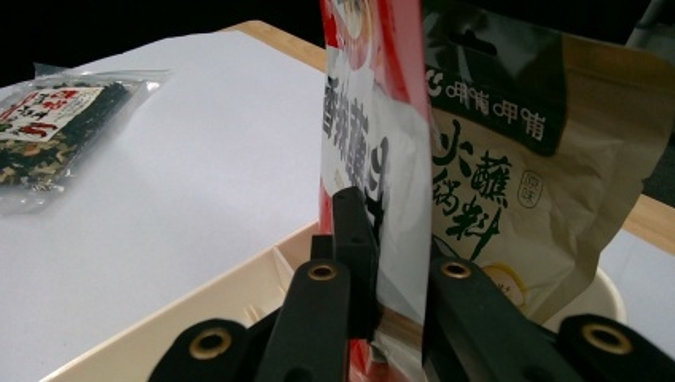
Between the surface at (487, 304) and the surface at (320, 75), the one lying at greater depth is the surface at (320, 75).
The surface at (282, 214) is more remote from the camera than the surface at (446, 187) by 0.12 m.
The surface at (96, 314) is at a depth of 0.24 m.
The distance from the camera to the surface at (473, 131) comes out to 0.15 m.
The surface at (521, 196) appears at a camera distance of 0.14 m.
